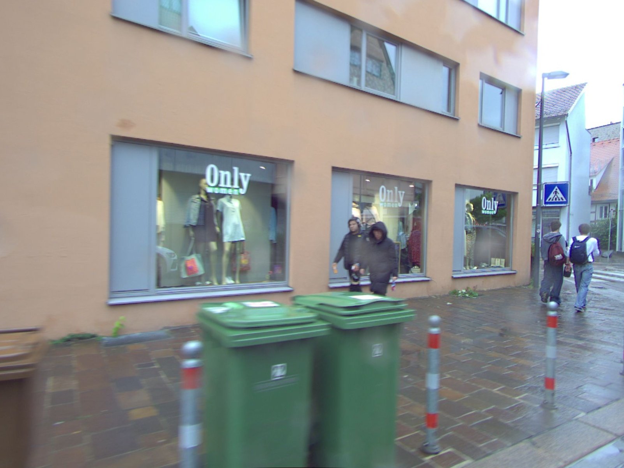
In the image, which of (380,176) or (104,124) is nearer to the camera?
(104,124)

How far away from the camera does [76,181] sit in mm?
4979

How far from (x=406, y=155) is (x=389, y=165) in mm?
600

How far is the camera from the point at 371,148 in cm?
805

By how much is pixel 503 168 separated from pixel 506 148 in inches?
22.4

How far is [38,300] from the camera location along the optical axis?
188 inches

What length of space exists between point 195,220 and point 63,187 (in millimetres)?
2054

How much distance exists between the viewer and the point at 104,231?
5.21 metres

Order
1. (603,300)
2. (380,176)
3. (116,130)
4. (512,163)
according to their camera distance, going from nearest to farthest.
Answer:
(603,300) < (116,130) < (380,176) < (512,163)

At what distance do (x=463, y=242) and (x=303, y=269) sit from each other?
19.2 ft

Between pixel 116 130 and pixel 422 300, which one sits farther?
pixel 422 300

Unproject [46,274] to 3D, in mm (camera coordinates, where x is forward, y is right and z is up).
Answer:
(4823, -3393, -502)

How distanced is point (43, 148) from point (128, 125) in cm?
108

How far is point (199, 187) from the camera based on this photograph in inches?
261

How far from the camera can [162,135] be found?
5.62 m

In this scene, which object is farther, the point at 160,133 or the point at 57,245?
the point at 160,133

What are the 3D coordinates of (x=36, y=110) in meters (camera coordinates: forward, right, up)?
(4.75, -3.45, 1.49)

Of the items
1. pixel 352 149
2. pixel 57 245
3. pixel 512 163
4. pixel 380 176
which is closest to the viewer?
pixel 57 245

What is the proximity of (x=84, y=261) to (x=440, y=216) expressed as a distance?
758cm

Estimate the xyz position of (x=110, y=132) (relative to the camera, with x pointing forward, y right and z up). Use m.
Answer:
(5.16, -2.73, 1.33)

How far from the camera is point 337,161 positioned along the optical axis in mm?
7518

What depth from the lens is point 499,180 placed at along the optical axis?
10.8 metres

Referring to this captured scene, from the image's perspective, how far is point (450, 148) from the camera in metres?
9.54
